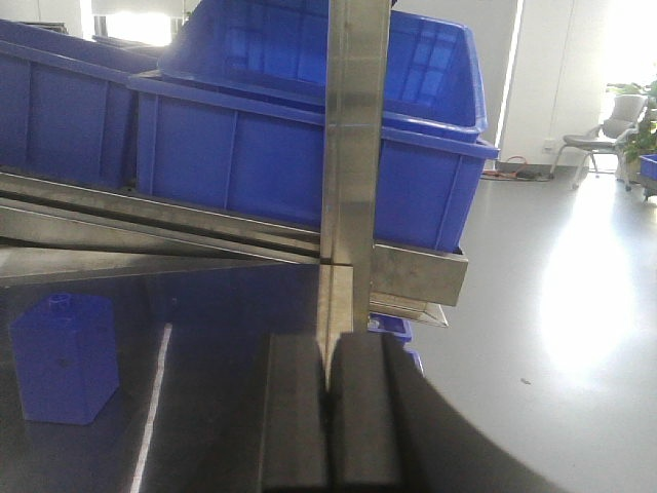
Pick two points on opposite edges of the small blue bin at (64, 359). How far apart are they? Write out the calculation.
True span ≈ 8.4 cm
Endpoints: (59, 294), (70, 423)
Span in pixels = √((70 − 59)² + (423 − 294)²) = 129 px
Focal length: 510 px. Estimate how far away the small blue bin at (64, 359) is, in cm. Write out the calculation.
Distance from the camera = focal length × true span ÷ span in pixels = 510 × 8.4 ÷ 129 = 33.2 cm
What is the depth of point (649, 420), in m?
1.649
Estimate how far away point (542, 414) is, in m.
1.643
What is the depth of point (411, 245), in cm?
69.6
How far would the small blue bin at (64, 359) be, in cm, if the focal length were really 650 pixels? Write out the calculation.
Distance from the camera = focal length × true span ÷ span in pixels = 650 × 8.4 ÷ 129 = 42.3 cm
